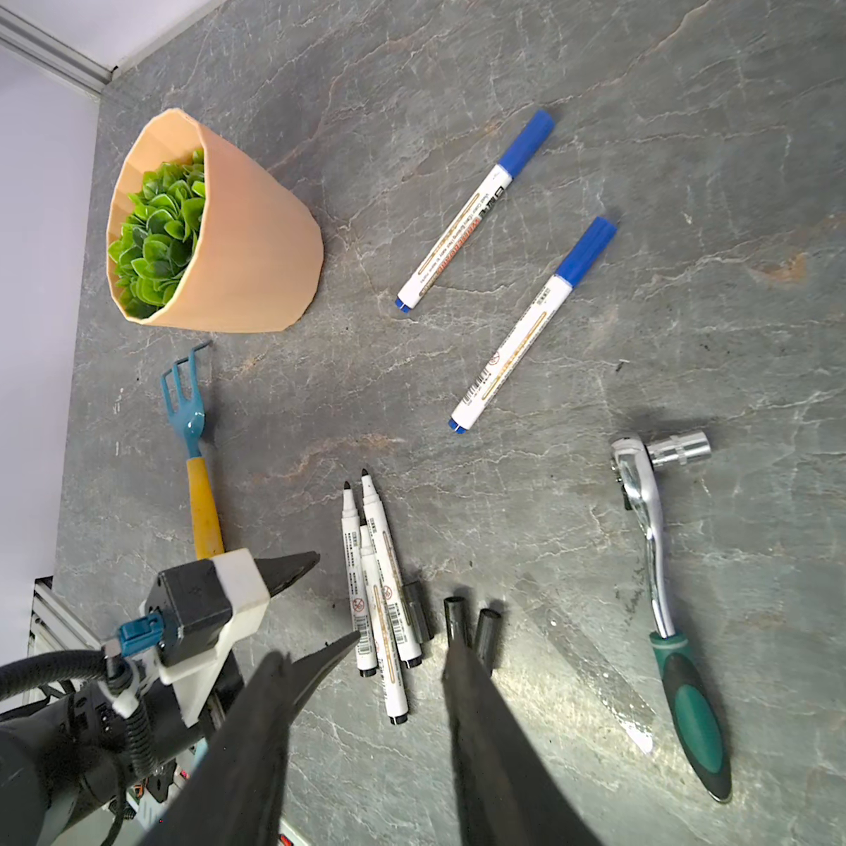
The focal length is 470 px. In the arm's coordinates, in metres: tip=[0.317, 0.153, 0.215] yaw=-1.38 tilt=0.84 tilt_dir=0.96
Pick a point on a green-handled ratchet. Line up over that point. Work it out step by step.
Green-handled ratchet: pixel (639, 460)
Spot straight below the gripper: (596, 537)
Error right in the image ≈ 0.026 m
Error up in the image ≈ 0.040 m
Image right, in the arm's axes = (cos(yaw), sin(yaw)) = (cos(-1.38), sin(-1.38)) = (0.190, -0.982)
Image up, in the arm's axes = (-sin(yaw), cos(yaw)) = (0.982, 0.190)
Move = error right * image right + error up * image up = 0.026 * (0.190, -0.982) + 0.040 * (0.982, 0.190) = (0.044, -0.018) m
Target = tip + move = (0.317, 0.153) + (0.044, -0.018) = (0.361, 0.135) m
Distance to move = sqrt(0.044^2 + (-0.018)^2) = 0.048 m
Lined up to begin with (within 0.02 m)? 0.048 >= 0.02, so no
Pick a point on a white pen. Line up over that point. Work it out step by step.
White pen: pixel (409, 650)
Spot straight below the gripper: (596, 537)
Error right in the image ≈ -0.110 m
Error up in the image ≈ -0.075 m
Image right, in the arm's axes = (cos(yaw), sin(yaw)) = (cos(-1.38), sin(-1.38)) = (0.190, -0.982)
Image up, in the arm's axes = (-sin(yaw), cos(yaw)) = (0.982, 0.190)
Move = error right * image right + error up * image up = -0.110 * (0.190, -0.982) + (-0.075) * (0.982, 0.190) = (-0.095, 0.094) m
Target = tip + move = (0.317, 0.153) + (-0.095, 0.094) = (0.222, 0.247) m
Distance to move = sqrt((-0.095)^2 + 0.094^2) = 0.134 m
Lined up to begin with (within 0.02 m)? 0.134 >= 0.02, so no
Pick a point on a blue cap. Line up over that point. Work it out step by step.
Blue cap: pixel (536, 130)
Spot straight below the gripper: (596, 537)
Error right in the image ≈ -0.019 m
Error up in the image ≈ 0.218 m
Image right, in the arm's axes = (cos(yaw), sin(yaw)) = (cos(-1.38), sin(-1.38)) = (0.190, -0.982)
Image up, in the arm's axes = (-sin(yaw), cos(yaw)) = (0.982, 0.190)
Move = error right * image right + error up * image up = -0.019 * (0.190, -0.982) + 0.218 * (0.982, 0.190) = (0.210, 0.060) m
Target = tip + move = (0.317, 0.153) + (0.210, 0.060) = (0.527, 0.213) m
Distance to move = sqrt(0.210^2 + 0.060^2) = 0.218 m
Lined up to begin with (within 0.02 m)? 0.218 >= 0.02, so no
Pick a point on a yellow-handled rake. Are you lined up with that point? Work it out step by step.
Yellow-handled rake: pixel (188, 412)
Spot straight below the gripper: (596, 537)
Error right in the image ≈ -0.361 m
Error up in the image ≈ 0.081 m
Image right, in the arm's axes = (cos(yaw), sin(yaw)) = (cos(-1.38), sin(-1.38)) = (0.190, -0.982)
Image up, in the arm's axes = (-sin(yaw), cos(yaw)) = (0.982, 0.190)
Move = error right * image right + error up * image up = -0.361 * (0.190, -0.982) + 0.081 * (0.982, 0.190) = (0.011, 0.370) m
Target = tip + move = (0.317, 0.153) + (0.011, 0.370) = (0.328, 0.523) m
Distance to move = sqrt(0.011^2 + 0.370^2) = 0.370 m
Lined up (within 0.02 m)? 0.370 >= 0.02, so no
